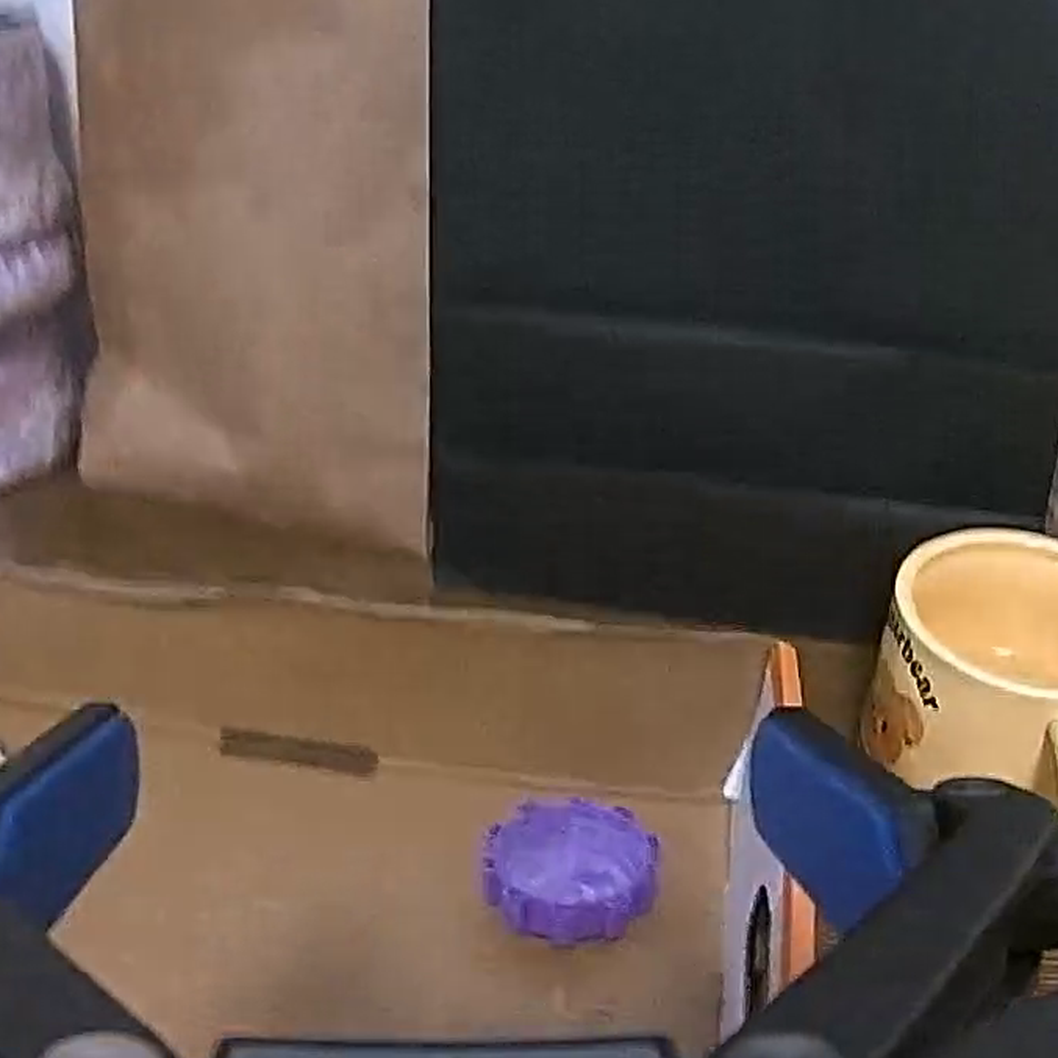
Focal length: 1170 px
Prompt: When shrinking the frame from the left edge only, which survives the crop longest, the purple round disc located at 571,869 or the yellow mug located at 996,686?
Response: the yellow mug

Prompt: Scanning this photo from top to bottom, which do you reach first, the purple round disc located at 571,869 or the yellow mug located at 996,686?
Response: the yellow mug

Prompt: Between the yellow mug located at 996,686 and the image centre, which has the larger pixel x-coordinate, the object or the centre?
Response: the object

